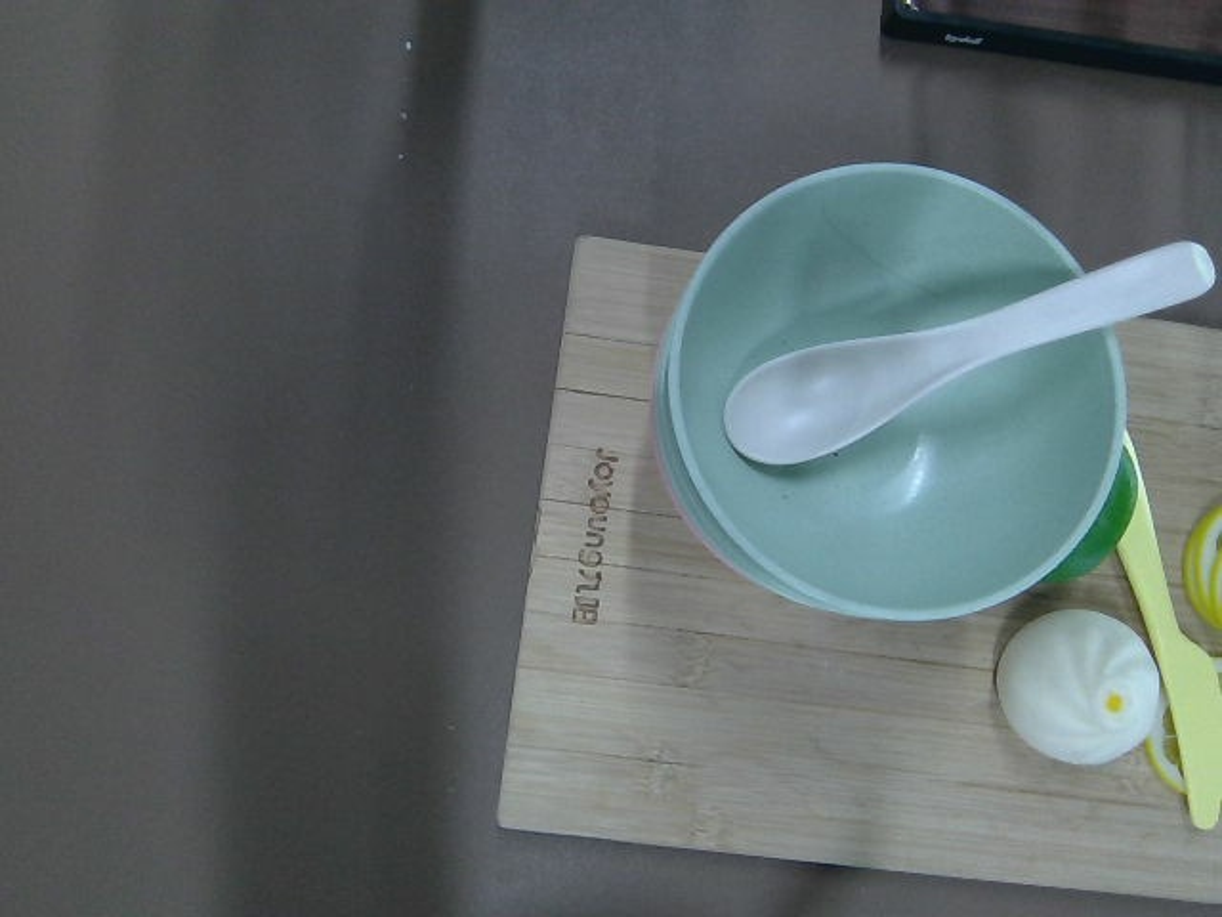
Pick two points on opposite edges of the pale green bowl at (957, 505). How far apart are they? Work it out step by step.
Actual span ~ 13.5 cm
Opposite edges: (871, 164), (916, 618)
Span in the image = sqrt((916 - 871)**2 + (618 - 164)**2) = 456 px
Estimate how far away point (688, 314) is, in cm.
25.8
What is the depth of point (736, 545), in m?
0.26
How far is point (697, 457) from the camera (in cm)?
28.7
